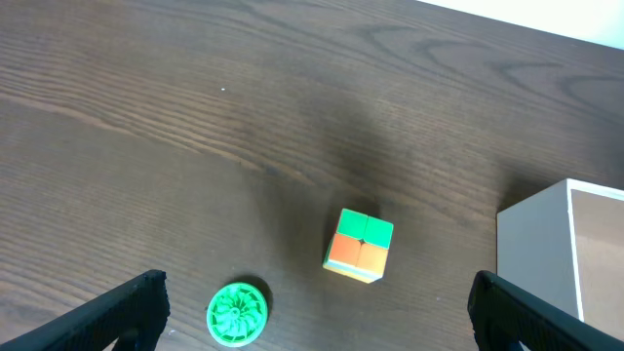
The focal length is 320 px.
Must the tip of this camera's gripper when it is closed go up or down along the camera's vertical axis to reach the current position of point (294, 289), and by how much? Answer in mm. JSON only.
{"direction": "down", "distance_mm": 76}

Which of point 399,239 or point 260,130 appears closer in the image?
point 399,239

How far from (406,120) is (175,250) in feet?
0.991

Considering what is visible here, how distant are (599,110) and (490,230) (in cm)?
25.6

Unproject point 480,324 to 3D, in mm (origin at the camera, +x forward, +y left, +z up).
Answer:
(94, -49, -44)

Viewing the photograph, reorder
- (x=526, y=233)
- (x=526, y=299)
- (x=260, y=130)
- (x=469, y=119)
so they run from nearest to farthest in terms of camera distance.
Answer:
(x=526, y=299) < (x=526, y=233) < (x=260, y=130) < (x=469, y=119)

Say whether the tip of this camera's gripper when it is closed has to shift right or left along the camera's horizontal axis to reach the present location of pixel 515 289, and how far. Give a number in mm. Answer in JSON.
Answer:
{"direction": "right", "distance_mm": 53}

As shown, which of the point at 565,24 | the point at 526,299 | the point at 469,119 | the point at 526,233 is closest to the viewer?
the point at 526,299

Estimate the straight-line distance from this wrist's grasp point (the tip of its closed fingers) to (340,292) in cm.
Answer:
22.9

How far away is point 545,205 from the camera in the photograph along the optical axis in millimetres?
276

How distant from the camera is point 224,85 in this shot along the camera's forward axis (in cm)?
39.8

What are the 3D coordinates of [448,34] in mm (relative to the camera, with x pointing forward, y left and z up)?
(462, -197, 208)

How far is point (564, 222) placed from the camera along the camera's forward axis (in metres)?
0.248

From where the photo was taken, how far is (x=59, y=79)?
38.5 centimetres

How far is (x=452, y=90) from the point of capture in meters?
0.421

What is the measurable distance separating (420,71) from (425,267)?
26.1 centimetres

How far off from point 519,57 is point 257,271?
464mm

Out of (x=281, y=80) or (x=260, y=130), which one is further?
(x=281, y=80)

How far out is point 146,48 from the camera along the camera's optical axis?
0.414m

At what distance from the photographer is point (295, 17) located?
456 mm

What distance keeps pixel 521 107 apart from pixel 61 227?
0.556 meters

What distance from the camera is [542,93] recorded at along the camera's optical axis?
1.410 feet

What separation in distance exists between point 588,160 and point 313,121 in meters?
0.347

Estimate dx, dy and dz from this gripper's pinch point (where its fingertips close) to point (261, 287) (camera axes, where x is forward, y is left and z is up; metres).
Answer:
(0.210, 0.050, -0.074)

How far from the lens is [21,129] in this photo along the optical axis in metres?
0.353

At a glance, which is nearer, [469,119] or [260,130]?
[260,130]

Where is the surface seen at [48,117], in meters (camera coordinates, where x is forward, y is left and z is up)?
(0.362, 0.308, 0.067)
